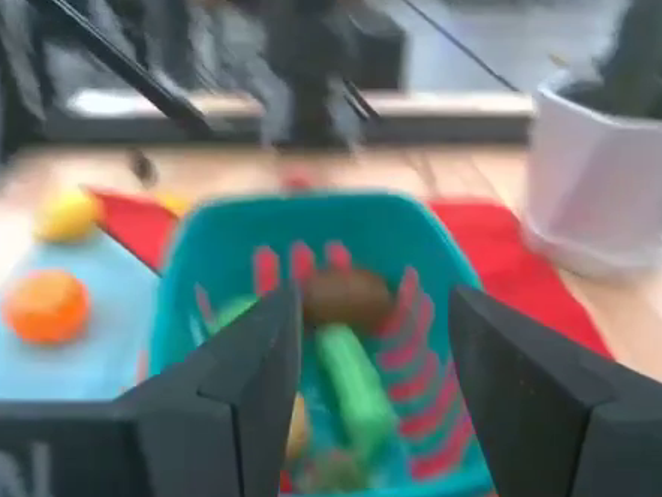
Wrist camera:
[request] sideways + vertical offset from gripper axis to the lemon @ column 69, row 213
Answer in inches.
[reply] The alignment correction needed for the lemon @ column 69, row 213 in the tool frame is 9.4 inches to the left and 3.0 inches down.
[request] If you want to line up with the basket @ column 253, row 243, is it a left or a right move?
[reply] My answer: left.
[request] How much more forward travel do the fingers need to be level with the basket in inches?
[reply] Something like 9.1 inches.
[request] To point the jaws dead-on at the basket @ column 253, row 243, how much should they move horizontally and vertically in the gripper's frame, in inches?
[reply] Move the gripper 2.5 inches to the left and 2.9 inches down.
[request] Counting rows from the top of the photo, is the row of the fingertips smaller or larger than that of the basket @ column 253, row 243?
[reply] The row number is larger for the fingertips.
